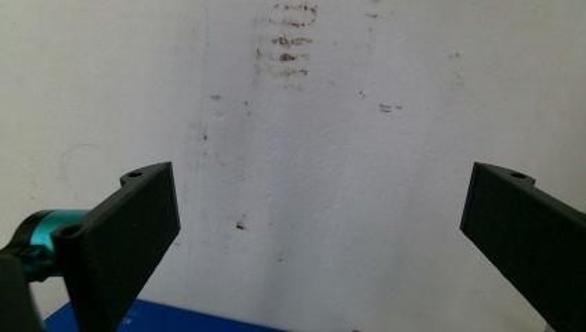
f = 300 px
The distance from the camera to the point at (514,89) is 21.2 centimetres.
A straight line from the point at (514,89) to the point at (210,94) would be 22.1 centimetres long.
The camera's distance to the point at (284,292) comes out to 25.2 centimetres.
